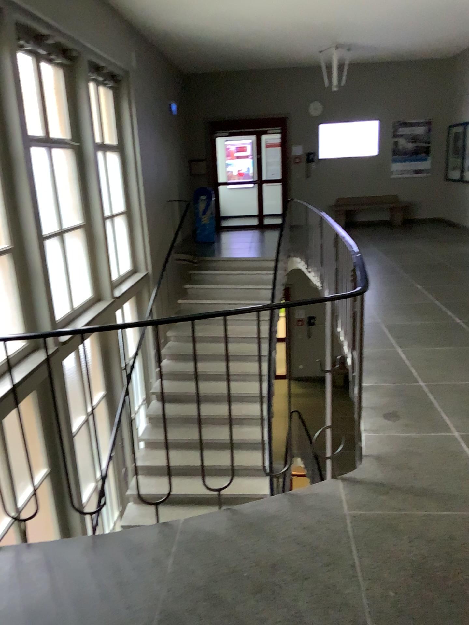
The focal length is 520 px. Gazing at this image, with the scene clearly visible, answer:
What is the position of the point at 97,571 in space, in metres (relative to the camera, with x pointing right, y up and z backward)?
(-0.52, -1.02, -1.98)

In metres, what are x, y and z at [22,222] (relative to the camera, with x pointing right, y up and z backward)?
(-1.74, 0.69, -4.26)

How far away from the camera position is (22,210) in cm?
425

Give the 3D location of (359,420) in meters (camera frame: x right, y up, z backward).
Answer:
(0.74, -0.68, -3.06)

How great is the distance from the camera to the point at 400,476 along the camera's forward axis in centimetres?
249

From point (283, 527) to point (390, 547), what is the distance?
1.42 feet

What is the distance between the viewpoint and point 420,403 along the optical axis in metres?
3.25

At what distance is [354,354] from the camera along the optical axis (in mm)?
3424

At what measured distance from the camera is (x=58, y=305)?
15.5ft

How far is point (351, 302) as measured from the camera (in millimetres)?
3453

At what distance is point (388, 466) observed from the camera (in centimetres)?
258

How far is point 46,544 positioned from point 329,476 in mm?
1304

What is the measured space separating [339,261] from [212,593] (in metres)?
2.94

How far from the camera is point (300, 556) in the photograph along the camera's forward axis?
201 cm

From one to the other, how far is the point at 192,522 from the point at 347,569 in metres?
0.67

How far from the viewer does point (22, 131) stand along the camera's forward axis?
4.12m
